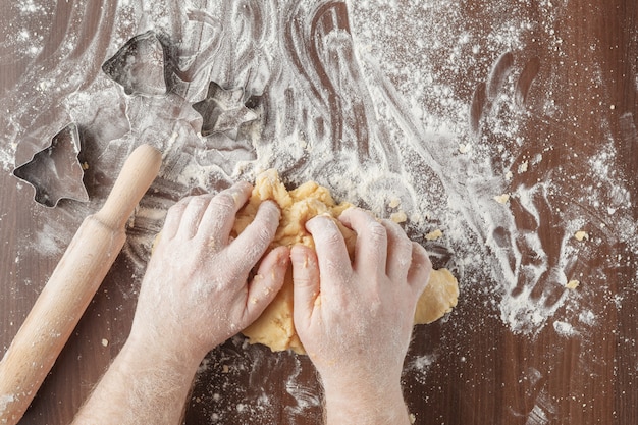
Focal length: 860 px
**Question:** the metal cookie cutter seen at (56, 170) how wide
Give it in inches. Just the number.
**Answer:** 1.9

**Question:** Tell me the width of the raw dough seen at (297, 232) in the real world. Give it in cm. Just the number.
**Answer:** 13.6

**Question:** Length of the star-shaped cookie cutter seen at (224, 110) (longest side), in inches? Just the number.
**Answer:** 2.2

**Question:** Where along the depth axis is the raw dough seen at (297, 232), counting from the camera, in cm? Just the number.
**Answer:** 69.9

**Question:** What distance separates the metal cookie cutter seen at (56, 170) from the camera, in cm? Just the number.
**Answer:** 74.5

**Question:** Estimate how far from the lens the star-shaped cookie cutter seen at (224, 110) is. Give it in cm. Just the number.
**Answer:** 74.7

